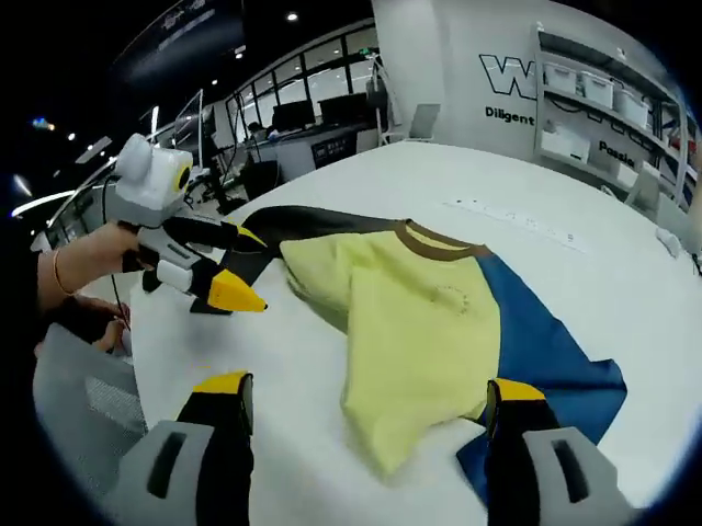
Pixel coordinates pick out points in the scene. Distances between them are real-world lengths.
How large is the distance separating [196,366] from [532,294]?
38.1cm

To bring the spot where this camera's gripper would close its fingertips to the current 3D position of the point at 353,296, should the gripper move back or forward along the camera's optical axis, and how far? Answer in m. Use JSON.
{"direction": "forward", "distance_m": 0.072}

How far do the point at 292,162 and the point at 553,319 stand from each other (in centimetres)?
230.9

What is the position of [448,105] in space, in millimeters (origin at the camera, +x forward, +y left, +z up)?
(1857, -900, 1791)

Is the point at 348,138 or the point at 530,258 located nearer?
the point at 530,258

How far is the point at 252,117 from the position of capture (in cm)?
402.7

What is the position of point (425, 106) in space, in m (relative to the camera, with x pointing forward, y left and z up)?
(1.670, -0.569, 1.544)

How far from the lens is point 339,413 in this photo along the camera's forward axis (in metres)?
0.153

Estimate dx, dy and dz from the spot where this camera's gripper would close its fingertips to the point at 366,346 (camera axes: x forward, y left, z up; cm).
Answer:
(3.2, 0.9, 0.3)

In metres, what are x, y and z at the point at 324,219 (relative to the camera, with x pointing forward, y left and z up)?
(0.351, 0.061, 0.085)

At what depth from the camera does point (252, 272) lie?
30.0 cm

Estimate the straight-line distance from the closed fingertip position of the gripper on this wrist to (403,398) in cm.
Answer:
2.7

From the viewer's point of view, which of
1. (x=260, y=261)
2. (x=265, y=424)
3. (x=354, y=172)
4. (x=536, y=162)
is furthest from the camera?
(x=536, y=162)

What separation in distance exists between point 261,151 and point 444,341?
105.44 inches

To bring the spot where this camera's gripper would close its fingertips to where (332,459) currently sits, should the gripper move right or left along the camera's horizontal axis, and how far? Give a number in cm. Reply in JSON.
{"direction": "left", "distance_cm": 3.3}

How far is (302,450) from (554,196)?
685 mm

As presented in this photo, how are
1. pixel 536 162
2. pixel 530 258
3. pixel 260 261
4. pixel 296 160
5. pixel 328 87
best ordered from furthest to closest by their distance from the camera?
pixel 328 87 > pixel 296 160 > pixel 536 162 > pixel 260 261 > pixel 530 258

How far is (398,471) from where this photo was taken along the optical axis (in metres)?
0.114

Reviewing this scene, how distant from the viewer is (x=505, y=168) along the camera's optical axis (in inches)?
22.74

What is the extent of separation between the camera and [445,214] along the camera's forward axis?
36.7 cm

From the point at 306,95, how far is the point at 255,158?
2032mm

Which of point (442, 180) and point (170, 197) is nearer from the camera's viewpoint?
point (170, 197)

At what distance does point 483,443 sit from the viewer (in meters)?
0.113

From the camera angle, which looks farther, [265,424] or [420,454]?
[265,424]

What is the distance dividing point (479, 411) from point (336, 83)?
408.5 cm

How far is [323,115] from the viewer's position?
296.6 centimetres

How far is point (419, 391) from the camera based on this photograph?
13.5 cm
